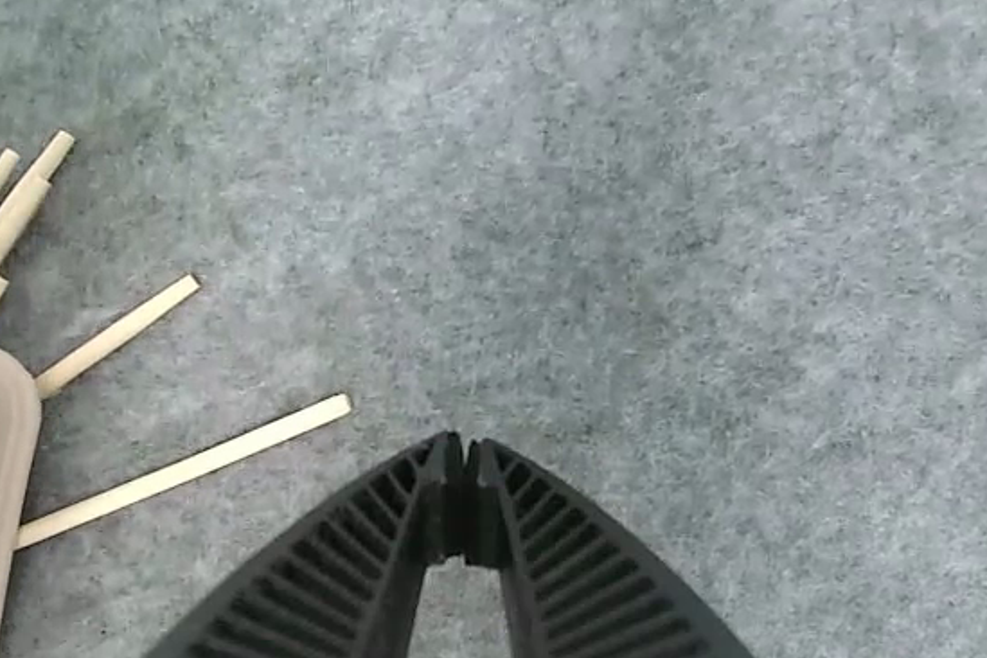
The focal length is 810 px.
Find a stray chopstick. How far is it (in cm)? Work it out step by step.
Pixel: (322, 412)
Endpoints: (19, 539), (350, 402)
Span in pixels = √((350 - 19)² + (539 - 402)²) = 358 px
Actual span ≈ 9.1 cm
Distance = focal length × actual span / span in pixels = 810 × 9.1 / 358 = 20.6 cm
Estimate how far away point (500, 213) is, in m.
0.208
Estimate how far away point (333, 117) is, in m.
0.215
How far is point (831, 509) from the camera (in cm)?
19.1
